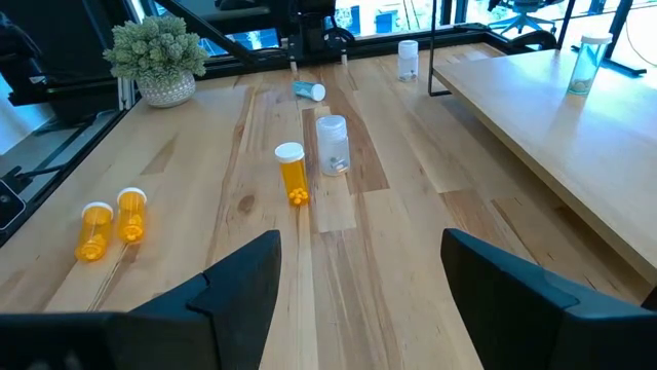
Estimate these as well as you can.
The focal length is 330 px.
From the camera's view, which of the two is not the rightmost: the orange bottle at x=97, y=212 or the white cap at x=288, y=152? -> the orange bottle
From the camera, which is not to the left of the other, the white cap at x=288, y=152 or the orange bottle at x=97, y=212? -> the white cap
